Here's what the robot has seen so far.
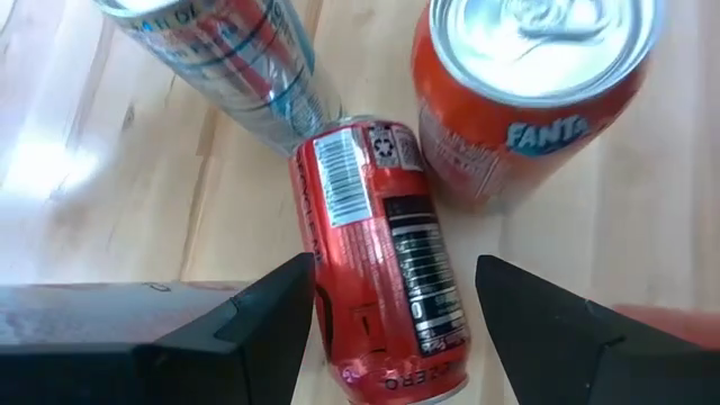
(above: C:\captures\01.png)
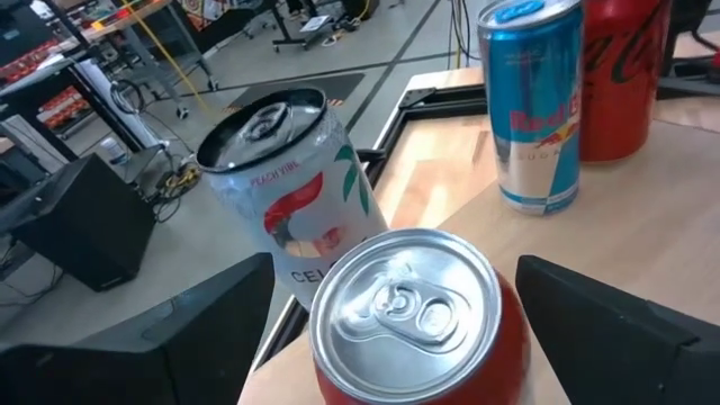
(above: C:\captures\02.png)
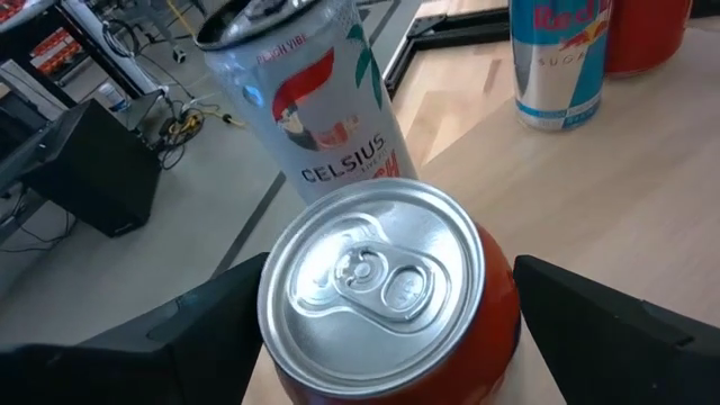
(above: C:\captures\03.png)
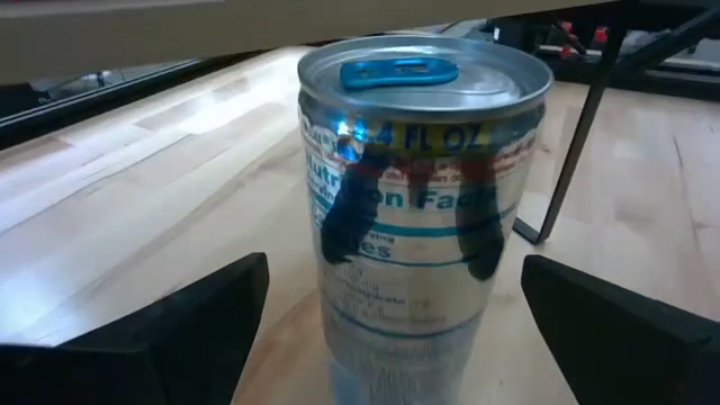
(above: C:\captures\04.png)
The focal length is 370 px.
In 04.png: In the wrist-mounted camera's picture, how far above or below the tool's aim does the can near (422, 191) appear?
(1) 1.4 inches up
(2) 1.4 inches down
1
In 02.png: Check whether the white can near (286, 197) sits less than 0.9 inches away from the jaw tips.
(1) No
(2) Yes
1
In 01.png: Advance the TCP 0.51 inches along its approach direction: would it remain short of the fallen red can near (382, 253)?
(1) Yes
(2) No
1
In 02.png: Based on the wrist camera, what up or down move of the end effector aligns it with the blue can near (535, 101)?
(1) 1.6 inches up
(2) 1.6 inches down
1
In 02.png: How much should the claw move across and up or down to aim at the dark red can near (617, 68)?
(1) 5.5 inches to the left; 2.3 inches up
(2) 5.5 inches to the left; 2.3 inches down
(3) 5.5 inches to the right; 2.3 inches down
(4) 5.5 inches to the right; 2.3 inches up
4
